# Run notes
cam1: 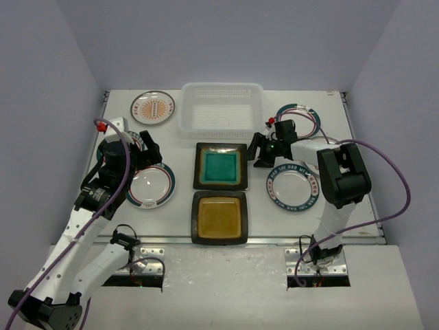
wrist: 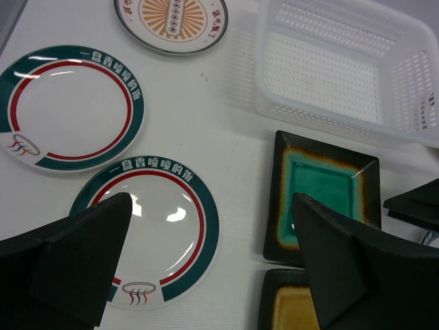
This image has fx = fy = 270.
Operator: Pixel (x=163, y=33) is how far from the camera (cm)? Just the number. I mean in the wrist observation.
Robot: 46.3
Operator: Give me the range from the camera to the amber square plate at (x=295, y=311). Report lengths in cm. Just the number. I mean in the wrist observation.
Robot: 37.8
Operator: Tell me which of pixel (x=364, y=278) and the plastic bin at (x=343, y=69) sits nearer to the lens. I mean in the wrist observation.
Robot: pixel (x=364, y=278)
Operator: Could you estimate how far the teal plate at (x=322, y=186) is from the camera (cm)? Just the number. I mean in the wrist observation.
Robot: 44.9
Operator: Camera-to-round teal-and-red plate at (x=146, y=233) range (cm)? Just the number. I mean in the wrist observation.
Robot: 36.4
